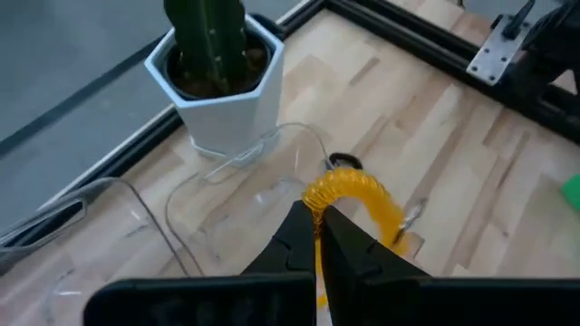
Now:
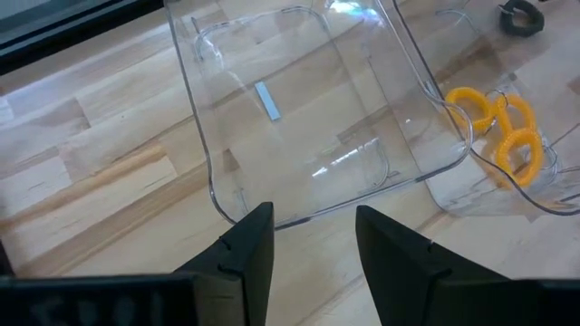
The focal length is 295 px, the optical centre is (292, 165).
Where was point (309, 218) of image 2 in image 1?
out of view
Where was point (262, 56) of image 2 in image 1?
hidden
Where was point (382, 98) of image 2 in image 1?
hidden
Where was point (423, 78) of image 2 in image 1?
hidden
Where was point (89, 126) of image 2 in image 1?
out of view
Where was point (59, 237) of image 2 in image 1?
out of view
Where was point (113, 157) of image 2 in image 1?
out of view
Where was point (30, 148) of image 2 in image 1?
out of view
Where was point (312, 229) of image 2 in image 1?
out of view
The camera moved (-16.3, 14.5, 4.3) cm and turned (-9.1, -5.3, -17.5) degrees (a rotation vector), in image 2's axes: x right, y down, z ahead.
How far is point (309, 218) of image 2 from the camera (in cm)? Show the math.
Same point in image 1: out of view, so can't triangulate
Depth by eye ≈ 26.8 cm
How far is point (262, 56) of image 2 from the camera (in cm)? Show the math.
Same point in image 1: hidden, so can't triangulate
Depth by eye ≈ 31.4 cm
